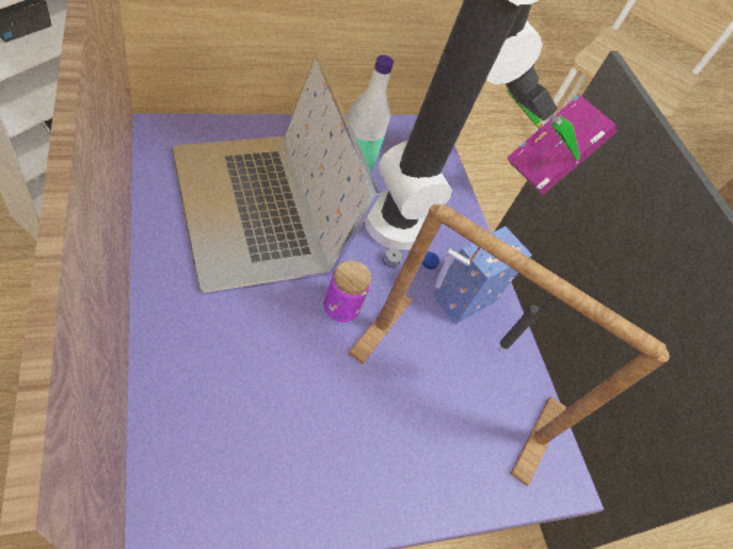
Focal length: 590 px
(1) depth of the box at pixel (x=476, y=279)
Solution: 98.0 centimeters
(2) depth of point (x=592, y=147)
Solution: 113.4 centimeters
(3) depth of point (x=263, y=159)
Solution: 118.7 centimeters
